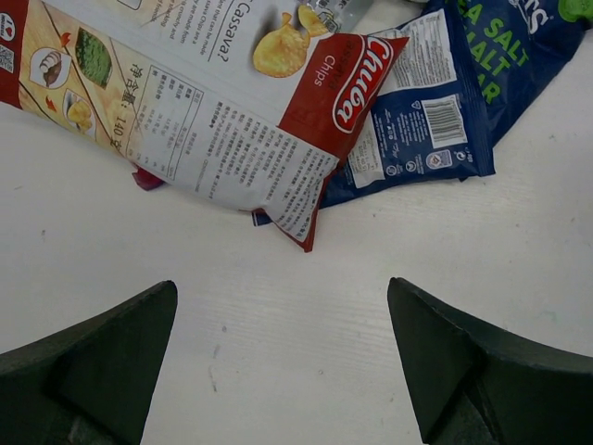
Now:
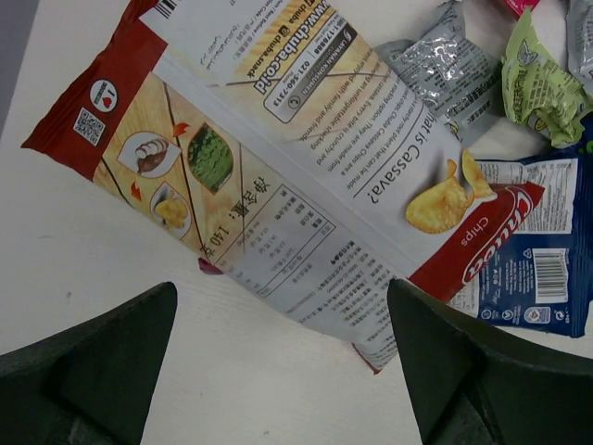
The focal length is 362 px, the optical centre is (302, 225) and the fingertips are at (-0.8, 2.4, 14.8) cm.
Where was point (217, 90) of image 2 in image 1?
out of view
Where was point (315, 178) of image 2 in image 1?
[173, 52]
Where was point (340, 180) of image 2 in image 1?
[193, 48]
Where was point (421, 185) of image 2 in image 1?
[257, 35]
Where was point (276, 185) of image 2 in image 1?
[147, 68]
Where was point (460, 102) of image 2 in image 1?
out of view
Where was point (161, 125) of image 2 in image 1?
[51, 39]
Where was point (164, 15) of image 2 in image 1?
out of view
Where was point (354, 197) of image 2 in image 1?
[208, 60]
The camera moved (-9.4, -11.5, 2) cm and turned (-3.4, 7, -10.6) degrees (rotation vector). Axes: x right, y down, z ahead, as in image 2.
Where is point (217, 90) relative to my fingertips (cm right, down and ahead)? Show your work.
Same point in image 1: out of view, so can't triangulate
Depth by eye ≈ 17.8 cm
Right of the camera = (x - centre x) · depth / focal length = (217 - 302) · 17.8 / 362 = -4.2 cm
Down from the camera = (y - centre y) · depth / focal length = (90 - 225) · 17.8 / 362 = -6.6 cm
From the fingertips = (right, down, depth) - fingertips = (-4.2, -6.6, 17.8) - (-0.8, 2.4, 14.8) = (-3.4, -9.0, 3.0) cm
Between the fingers? no
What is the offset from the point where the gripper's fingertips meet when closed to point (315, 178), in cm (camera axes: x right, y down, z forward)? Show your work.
Same point in image 1: (173, 52)
Lens distortion: small
With the camera's turn undone = (173, 52) rotated by (3.4, -7, 10.6) degrees = (155, -12)
Parallax in y = -12 - 178 = -190 px
Pixels from centre = -12 - 225 = -237 px
Depth = (focal length · move down - pixels from centre · move ahead) / parallax = (362 · (-11.5) - (-237) · 2) / (-190) = (-4163 - (-474)) / (-190) = -3689 / (-190) = 19.4 cm
Right of the camera = (x - centre x) · depth / focal length = (315 - 302) · 19.4 / 362 = 0.7 cm
Down from the camera = (y - centre y) · depth / focal length = (178 - 225) · 19.4 / 362 = -2.5 cm
From the fingertips = (right, down, depth) - fingertips = (0.7, -2.5, 19.4) - (-0.8, 2.4, 14.8) = (1.5, -4.9, 4.6) cm
Between the fingers? no
